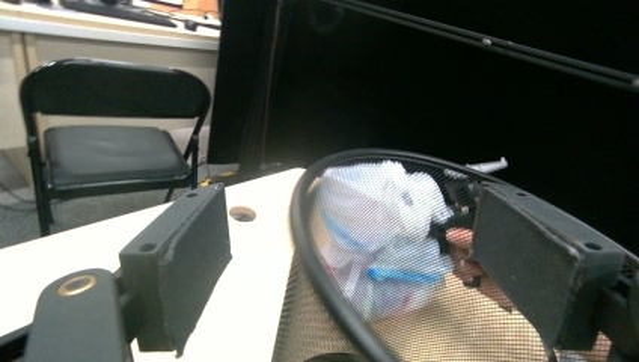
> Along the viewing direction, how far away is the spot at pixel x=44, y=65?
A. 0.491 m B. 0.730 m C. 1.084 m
B
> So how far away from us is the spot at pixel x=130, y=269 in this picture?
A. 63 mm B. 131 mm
A
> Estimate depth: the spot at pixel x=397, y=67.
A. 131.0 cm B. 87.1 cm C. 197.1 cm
A
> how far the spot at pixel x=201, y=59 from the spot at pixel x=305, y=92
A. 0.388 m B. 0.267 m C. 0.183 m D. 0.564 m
D
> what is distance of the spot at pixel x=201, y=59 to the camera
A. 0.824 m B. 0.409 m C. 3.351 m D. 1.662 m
D
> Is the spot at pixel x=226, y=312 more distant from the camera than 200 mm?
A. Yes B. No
A
